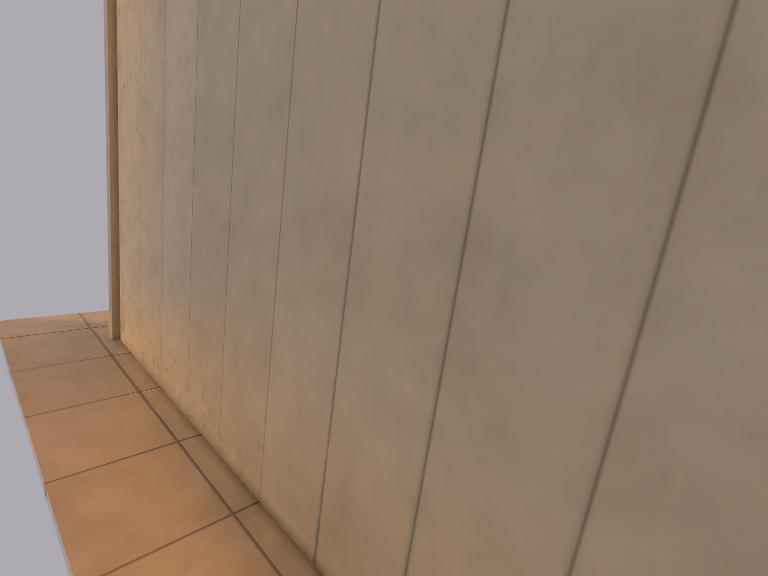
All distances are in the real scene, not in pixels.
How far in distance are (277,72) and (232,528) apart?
4.282 ft

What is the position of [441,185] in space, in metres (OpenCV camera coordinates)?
(0.106, -0.190, 0.788)

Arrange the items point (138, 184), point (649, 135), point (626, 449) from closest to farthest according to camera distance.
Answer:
1. point (649, 135)
2. point (626, 449)
3. point (138, 184)

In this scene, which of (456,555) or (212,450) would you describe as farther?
(212,450)

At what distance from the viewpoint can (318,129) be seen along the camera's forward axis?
102.8 centimetres

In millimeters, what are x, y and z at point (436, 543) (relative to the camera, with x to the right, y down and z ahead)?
(106, 517, 863)

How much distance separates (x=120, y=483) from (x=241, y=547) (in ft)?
1.610

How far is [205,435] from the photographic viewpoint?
1657 millimetres

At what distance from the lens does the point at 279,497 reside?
1292mm

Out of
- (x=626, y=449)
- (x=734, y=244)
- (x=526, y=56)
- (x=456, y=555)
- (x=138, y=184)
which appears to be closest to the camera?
(x=734, y=244)

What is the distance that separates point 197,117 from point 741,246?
5.129 ft

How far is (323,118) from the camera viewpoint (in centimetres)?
101.2

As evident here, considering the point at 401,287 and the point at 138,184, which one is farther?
the point at 138,184

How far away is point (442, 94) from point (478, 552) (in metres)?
0.845

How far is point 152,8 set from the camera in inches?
67.32

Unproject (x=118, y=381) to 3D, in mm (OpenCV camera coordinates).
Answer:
(-1234, 435, 1980)

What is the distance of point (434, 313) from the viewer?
0.822 metres

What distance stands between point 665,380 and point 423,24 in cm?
71.6

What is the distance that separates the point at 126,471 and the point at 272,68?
136.5 cm

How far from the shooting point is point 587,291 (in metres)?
0.621

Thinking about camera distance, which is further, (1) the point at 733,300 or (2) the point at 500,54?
(2) the point at 500,54

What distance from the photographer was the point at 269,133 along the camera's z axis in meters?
1.180

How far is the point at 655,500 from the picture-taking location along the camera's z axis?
1.901 ft
